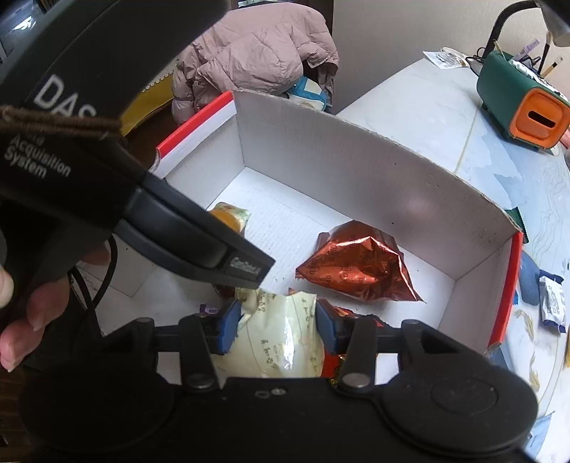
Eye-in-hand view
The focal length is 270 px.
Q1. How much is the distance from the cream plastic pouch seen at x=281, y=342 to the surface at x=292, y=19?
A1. Roughly 93.6 centimetres in a straight line.

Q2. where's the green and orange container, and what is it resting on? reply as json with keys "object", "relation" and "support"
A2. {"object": "green and orange container", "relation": "on", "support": "table"}

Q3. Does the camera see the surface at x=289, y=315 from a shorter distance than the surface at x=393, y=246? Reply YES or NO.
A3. YES

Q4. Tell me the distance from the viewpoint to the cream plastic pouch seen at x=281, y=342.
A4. 11.6 centimetres or so.

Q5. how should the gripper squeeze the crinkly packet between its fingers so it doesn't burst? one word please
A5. gently

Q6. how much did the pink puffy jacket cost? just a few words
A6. can't tell from the photo

